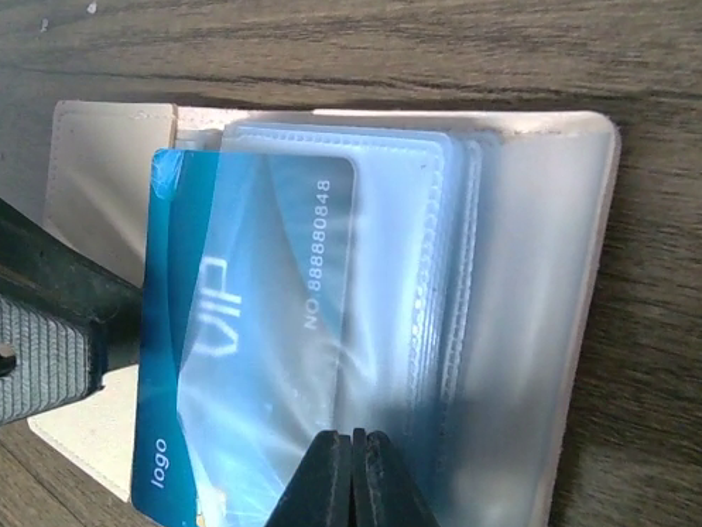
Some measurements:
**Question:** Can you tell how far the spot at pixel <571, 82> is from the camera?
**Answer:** 8.8 centimeters.

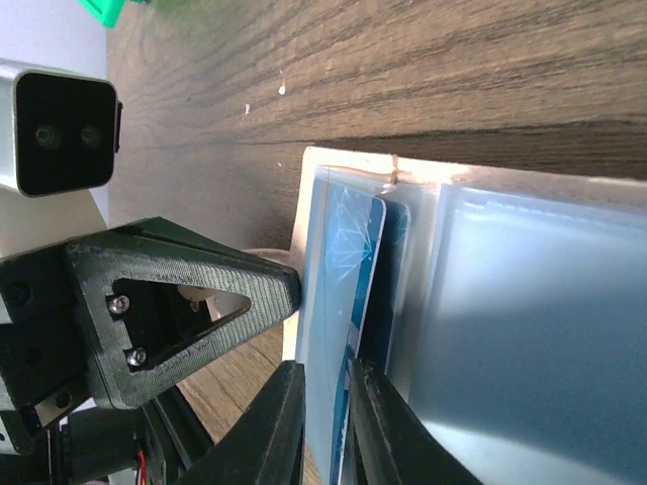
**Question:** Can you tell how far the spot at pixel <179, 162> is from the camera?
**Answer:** 27.9 centimeters.

